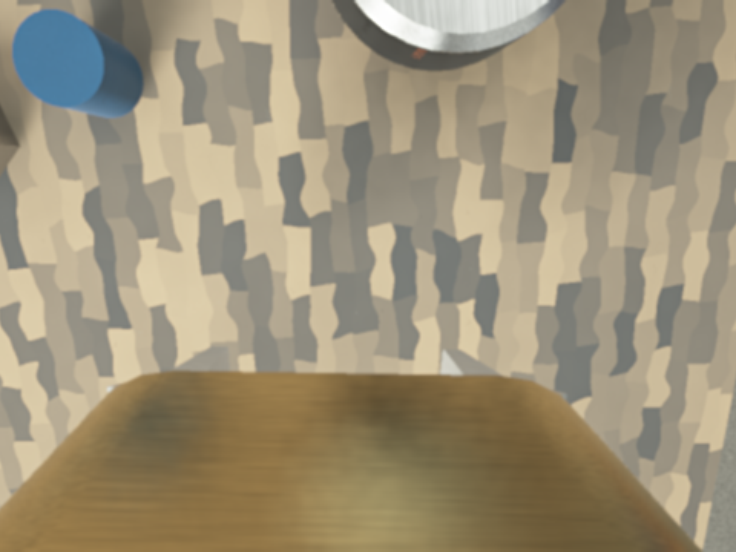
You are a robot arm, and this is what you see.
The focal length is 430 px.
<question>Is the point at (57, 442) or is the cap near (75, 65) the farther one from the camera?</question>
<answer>the point at (57, 442)</answer>
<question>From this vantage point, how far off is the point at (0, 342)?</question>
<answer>169 millimeters</answer>
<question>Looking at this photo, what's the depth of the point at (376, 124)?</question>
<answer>165 millimeters</answer>
